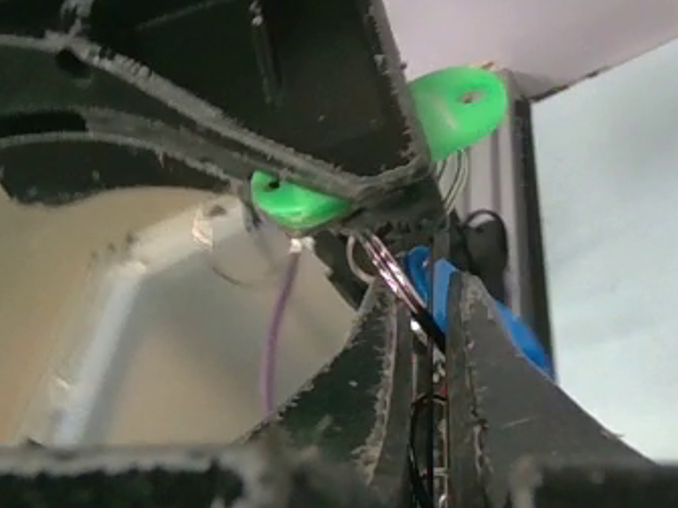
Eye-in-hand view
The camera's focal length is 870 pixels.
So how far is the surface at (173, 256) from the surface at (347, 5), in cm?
84.1 centimeters

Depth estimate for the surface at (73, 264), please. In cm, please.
113.0 centimeters

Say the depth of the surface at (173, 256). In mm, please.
995 millimeters

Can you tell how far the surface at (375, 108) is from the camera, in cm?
15.2 centimeters

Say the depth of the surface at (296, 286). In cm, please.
81.3 centimeters

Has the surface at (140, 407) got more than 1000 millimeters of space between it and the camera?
no

